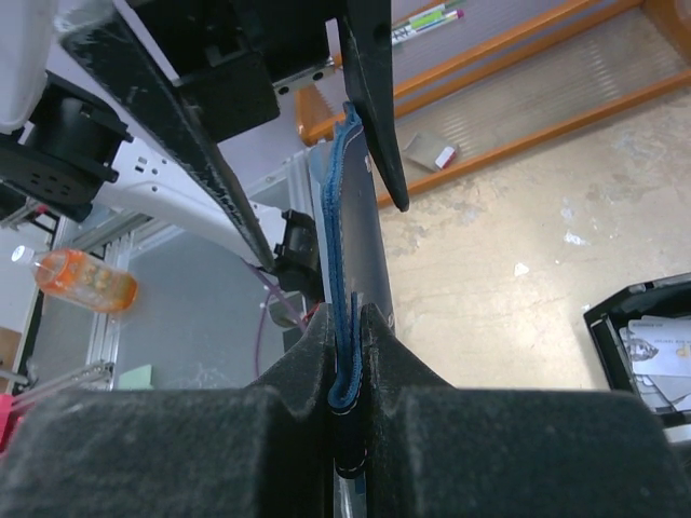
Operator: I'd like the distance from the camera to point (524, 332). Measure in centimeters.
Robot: 49 cm
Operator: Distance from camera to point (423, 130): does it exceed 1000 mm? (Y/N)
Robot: N
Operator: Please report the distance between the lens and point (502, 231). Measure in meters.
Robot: 0.55 m
